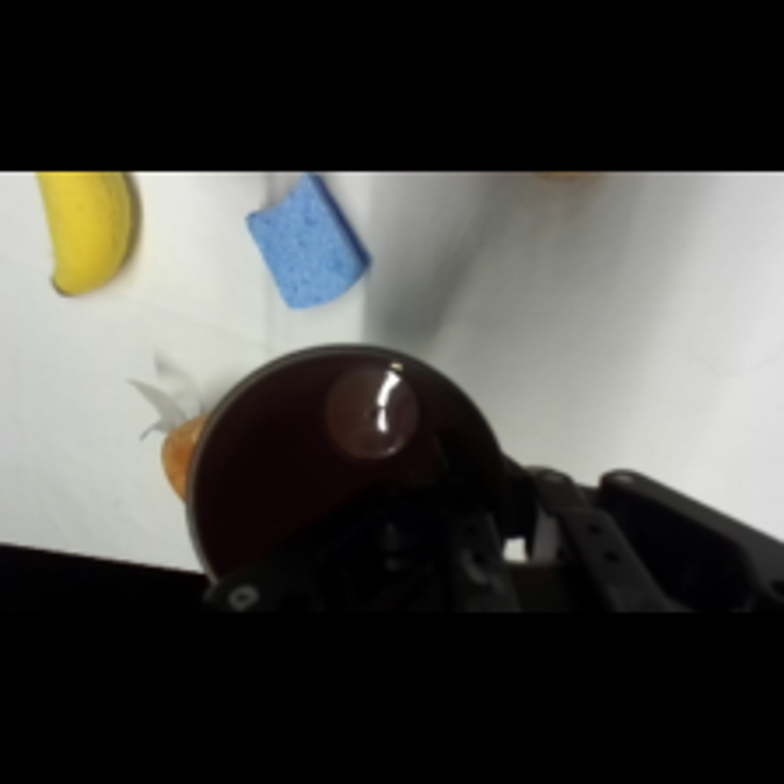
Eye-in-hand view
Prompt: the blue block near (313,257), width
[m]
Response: 0.058 meters

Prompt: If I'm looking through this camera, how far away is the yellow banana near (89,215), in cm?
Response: 28.8 centimeters

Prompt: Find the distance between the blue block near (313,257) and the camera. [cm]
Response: 27.8 centimeters

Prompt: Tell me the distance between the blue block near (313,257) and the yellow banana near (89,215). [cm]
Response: 15.8 centimeters

